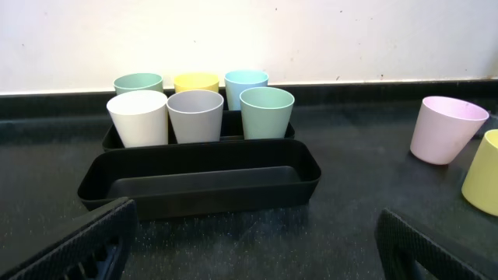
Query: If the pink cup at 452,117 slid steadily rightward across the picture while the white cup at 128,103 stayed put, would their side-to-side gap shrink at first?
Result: no
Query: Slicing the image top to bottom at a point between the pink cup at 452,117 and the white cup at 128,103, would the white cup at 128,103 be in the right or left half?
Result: left
